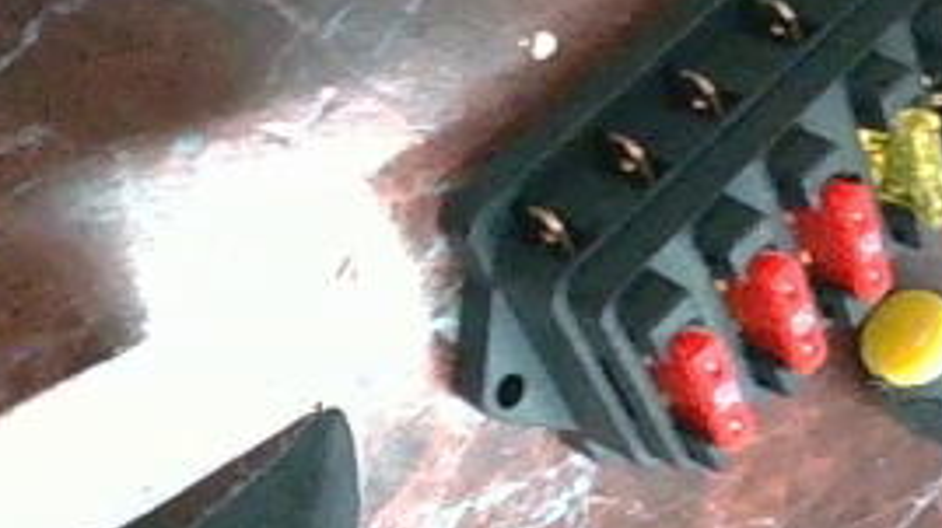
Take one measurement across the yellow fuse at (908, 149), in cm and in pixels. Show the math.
True size: about 1.7 cm
Opposite edges: (902, 111), (921, 222)
Size in pixels = sqrt((921 - 902)^2 + (222 - 111)^2) = 113 px
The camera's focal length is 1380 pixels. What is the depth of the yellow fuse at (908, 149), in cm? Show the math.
Distance = focal length * true size / size in pixels = 1380 * 1.7 / 113 = 20.8 cm
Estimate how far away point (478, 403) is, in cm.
18.8
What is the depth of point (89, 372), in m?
0.154
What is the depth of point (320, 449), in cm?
13.7
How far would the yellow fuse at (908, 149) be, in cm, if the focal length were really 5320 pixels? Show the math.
Distance = focal length * true size / size in pixels = 5320 * 1.7 / 113 = 80.0 cm
